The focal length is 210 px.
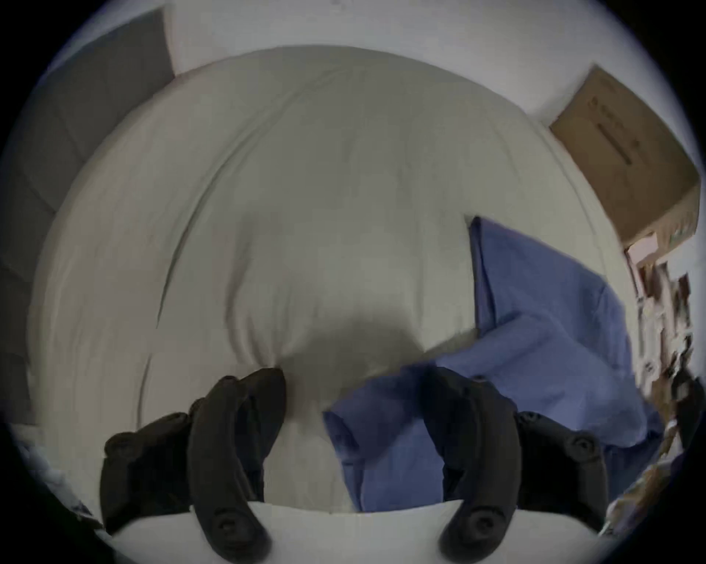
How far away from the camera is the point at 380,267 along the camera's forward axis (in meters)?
0.10

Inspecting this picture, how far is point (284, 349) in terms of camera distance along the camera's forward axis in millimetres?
87

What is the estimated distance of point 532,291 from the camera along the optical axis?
11.8 centimetres

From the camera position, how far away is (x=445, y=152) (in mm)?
147

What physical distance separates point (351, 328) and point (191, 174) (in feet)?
0.52

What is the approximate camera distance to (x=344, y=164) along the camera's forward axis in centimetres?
12.4

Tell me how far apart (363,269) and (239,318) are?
0.07 meters

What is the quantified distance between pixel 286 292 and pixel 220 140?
0.483 ft

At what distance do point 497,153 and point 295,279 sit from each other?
249 mm

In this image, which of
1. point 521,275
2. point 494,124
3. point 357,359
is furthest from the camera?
point 494,124

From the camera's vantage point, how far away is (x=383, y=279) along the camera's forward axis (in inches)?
4.03

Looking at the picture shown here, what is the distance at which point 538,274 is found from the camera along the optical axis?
124mm

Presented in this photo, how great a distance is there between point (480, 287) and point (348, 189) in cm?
9.7

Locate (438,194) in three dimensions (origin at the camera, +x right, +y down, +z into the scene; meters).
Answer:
(0.058, -0.060, 0.127)

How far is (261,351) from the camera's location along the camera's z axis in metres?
0.09

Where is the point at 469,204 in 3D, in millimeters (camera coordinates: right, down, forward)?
(84, -57, 129)

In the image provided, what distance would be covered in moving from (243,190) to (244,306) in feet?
0.24

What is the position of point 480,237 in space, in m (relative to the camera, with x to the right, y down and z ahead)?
(0.082, -0.029, 0.117)

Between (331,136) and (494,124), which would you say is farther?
(494,124)

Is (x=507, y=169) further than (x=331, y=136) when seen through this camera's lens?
Yes

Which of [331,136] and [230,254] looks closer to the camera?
[230,254]

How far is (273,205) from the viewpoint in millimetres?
108

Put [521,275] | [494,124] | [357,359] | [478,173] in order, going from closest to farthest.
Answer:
[357,359]
[521,275]
[478,173]
[494,124]
